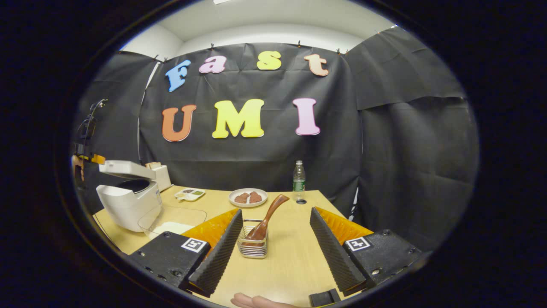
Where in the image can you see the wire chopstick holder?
[252,244]

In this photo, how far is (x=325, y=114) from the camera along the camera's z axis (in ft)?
2.803

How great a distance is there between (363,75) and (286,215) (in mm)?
1156

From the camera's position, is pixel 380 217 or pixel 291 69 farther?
pixel 291 69

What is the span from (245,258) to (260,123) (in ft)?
2.682

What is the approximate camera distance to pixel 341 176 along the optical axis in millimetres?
904

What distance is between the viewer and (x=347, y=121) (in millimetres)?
857

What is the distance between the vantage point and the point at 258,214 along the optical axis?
510 millimetres

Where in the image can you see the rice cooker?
(127, 201)

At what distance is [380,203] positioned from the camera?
25.19 inches

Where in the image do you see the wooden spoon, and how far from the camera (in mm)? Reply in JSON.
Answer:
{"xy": [267, 216], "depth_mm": 310}

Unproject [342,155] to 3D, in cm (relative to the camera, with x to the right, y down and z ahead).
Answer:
(48.2, -1.6, 88.5)

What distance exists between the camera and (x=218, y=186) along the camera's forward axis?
2.822ft

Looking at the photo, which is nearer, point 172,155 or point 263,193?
point 263,193

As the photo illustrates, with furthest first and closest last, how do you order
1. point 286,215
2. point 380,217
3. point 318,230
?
1. point 380,217
2. point 286,215
3. point 318,230

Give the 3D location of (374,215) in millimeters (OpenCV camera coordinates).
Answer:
(702, 459, 671)

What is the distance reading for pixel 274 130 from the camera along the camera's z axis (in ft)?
2.844

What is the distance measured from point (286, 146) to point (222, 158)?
0.425 meters

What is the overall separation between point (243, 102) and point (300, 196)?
75.9 centimetres

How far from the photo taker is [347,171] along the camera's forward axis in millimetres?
898
